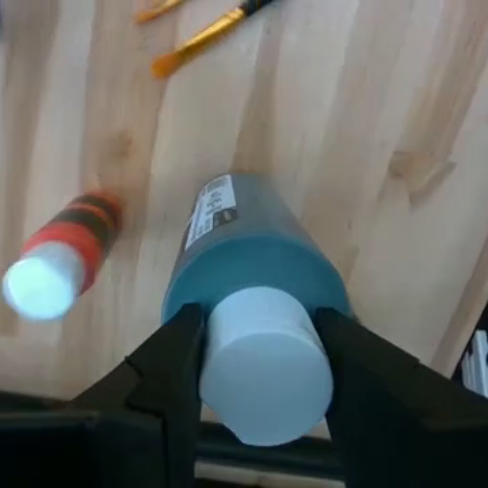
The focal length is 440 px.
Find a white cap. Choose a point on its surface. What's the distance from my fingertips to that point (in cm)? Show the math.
Where the fingertips would meet: pixel (258, 324), depth ≈ 11.0 cm
White cap: pixel (266, 372), depth ≈ 8.4 cm
Ahead = object depth - fingertip depth = 8.4 - 11.0 = -2.6 cm
Right of the fingertips ≈ -0.1 cm
Down from the fingertips ≈ 0.5 cm
Total distance = √(ahead² + right² + down²) = √((-2.6)² + (-0.1)² + 0.5²) = 2.6 cm
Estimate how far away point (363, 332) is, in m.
0.09
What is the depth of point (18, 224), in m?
0.26
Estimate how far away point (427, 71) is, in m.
0.24
